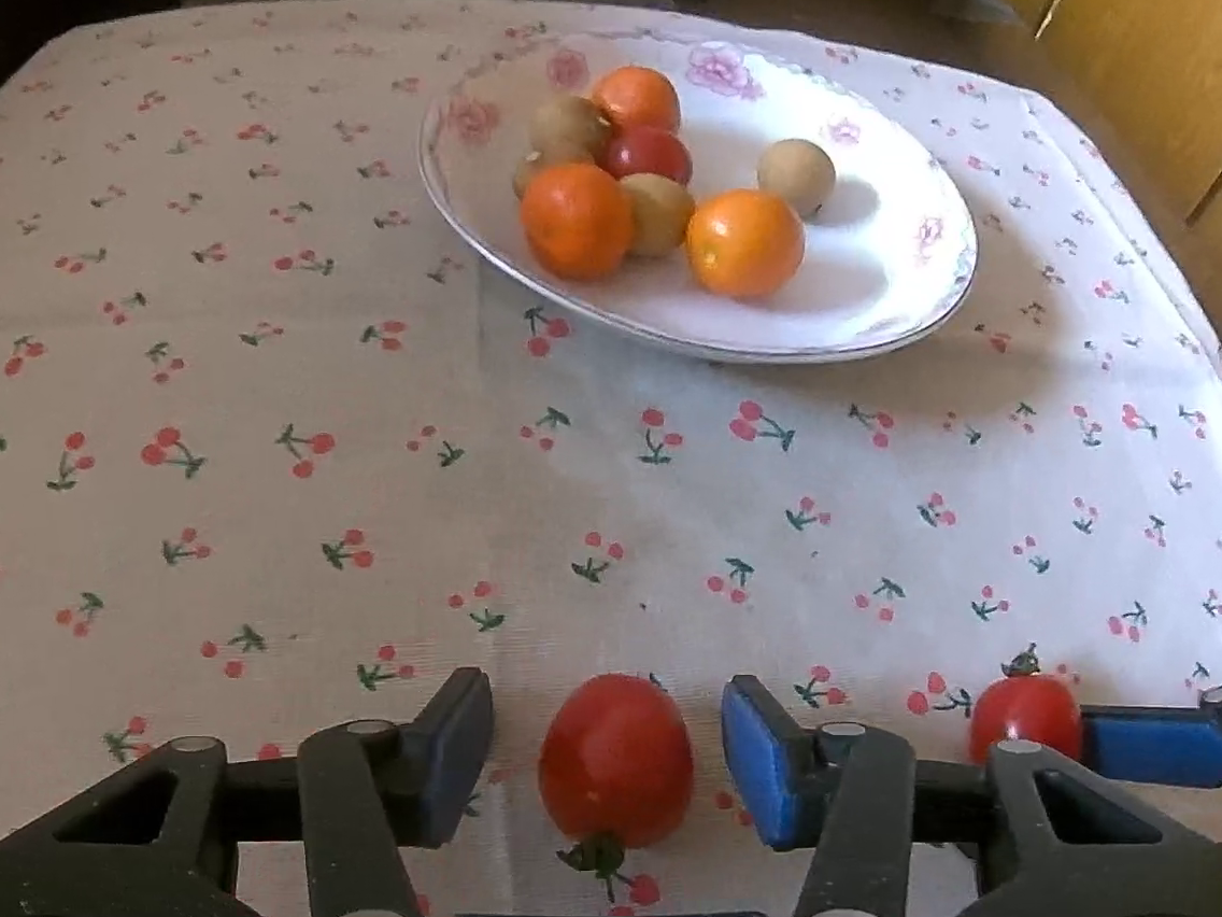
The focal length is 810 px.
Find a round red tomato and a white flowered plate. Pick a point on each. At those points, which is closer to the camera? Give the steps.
Round red tomato: pixel (617, 758), depth ≈ 13.6 cm
White flowered plate: pixel (886, 267), depth ≈ 25.7 cm
Compare the depths: 13.6 < 25.7
Closer: round red tomato
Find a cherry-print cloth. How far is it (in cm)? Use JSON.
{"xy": [164, 427], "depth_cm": 19.2}
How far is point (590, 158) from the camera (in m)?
0.239
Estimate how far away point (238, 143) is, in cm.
26.2
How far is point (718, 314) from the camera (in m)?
0.237
